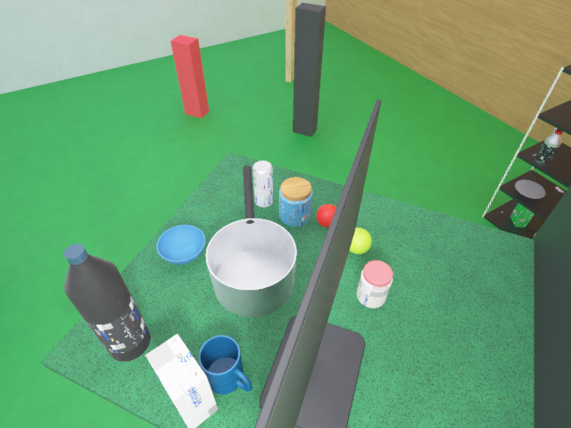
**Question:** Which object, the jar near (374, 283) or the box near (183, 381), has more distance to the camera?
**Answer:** The jar.

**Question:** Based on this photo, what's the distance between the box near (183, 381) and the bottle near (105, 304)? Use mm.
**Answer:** 186 millimetres.

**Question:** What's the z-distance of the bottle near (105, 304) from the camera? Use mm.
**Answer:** 665 millimetres.

